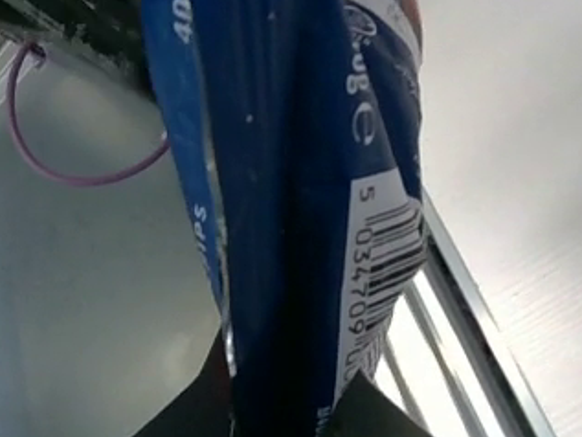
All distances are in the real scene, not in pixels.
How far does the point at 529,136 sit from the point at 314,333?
13.82 inches

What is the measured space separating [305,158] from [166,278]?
506 millimetres

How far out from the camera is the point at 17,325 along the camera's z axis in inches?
27.84

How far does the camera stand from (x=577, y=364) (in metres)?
0.363

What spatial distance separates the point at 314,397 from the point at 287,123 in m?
0.036

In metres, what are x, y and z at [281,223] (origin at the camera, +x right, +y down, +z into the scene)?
(-0.001, 0.001, 0.092)

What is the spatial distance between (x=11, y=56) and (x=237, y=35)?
2.843 feet

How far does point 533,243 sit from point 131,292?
1.135ft

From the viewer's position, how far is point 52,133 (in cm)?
76.1

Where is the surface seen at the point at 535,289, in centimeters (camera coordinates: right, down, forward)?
(13.3, 3.8, 38.8)

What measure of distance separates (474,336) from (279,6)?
348 mm

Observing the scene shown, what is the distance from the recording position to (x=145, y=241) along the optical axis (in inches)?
24.14

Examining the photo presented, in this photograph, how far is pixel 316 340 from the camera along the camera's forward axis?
0.095 m

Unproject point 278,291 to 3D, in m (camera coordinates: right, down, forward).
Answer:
(-0.002, 0.009, 0.091)

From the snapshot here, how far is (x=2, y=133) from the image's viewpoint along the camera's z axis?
0.833 metres

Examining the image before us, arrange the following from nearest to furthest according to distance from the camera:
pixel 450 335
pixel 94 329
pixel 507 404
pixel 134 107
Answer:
pixel 507 404, pixel 450 335, pixel 94 329, pixel 134 107

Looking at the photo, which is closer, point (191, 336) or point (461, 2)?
point (461, 2)

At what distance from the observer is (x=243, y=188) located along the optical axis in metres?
0.088

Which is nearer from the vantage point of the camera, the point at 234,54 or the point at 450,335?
the point at 234,54

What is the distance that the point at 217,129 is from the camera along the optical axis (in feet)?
0.282

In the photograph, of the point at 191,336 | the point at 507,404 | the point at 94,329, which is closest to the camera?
the point at 507,404

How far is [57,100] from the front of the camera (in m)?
0.771

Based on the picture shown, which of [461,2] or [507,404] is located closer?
[507,404]
